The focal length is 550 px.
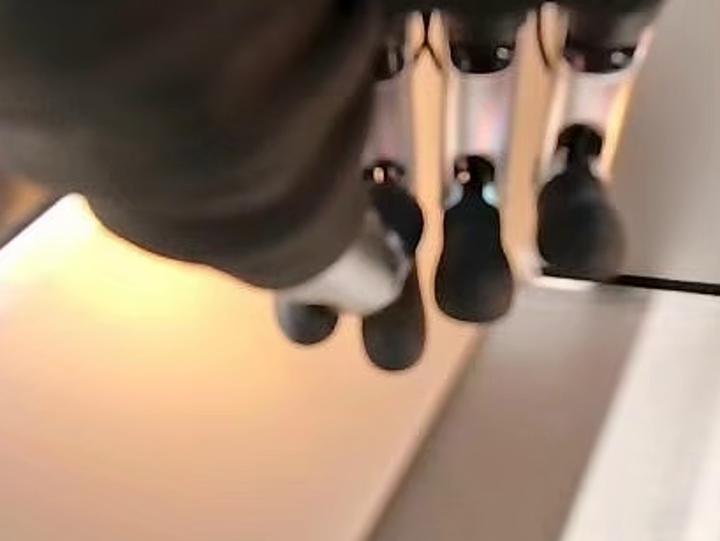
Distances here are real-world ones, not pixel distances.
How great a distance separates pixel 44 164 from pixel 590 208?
0.107 metres

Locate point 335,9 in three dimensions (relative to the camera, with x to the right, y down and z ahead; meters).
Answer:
(-0.002, -0.026, 0.059)

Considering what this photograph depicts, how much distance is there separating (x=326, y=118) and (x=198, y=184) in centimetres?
1.6

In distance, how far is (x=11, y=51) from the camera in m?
0.048

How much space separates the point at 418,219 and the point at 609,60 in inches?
1.97

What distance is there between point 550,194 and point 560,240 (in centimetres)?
1.2

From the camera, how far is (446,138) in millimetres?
130

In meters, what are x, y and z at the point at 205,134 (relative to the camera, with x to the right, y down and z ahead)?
(-0.015, -0.013, 0.055)

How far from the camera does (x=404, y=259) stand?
0.365 ft

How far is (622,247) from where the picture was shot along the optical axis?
127mm

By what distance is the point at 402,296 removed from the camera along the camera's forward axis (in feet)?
0.388

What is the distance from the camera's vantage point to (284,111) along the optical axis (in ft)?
0.191

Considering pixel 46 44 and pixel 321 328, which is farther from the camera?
pixel 321 328

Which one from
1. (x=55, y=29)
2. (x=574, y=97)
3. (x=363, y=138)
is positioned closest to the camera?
(x=55, y=29)

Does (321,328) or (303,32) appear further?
(321,328)

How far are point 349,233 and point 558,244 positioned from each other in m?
0.060

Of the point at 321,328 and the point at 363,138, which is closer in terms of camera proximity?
the point at 363,138

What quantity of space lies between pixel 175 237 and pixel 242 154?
1.6 cm

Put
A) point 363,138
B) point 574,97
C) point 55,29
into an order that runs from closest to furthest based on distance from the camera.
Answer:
point 55,29, point 363,138, point 574,97

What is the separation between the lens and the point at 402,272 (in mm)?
110

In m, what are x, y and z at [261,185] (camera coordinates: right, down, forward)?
(-0.011, -0.009, 0.064)

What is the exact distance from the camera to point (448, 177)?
0.133 metres

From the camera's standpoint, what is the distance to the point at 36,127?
2.17 inches
